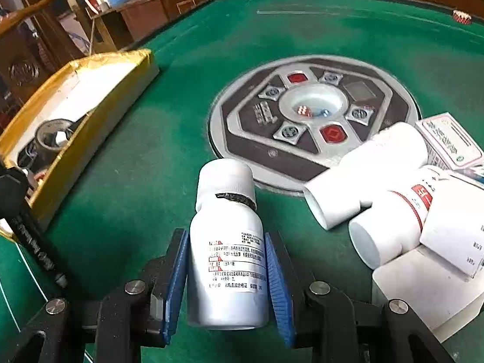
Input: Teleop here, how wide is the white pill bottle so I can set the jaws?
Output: Roughly 3.0 cm
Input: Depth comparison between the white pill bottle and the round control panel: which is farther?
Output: The round control panel
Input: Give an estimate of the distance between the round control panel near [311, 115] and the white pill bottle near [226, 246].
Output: Roughly 16.0 cm
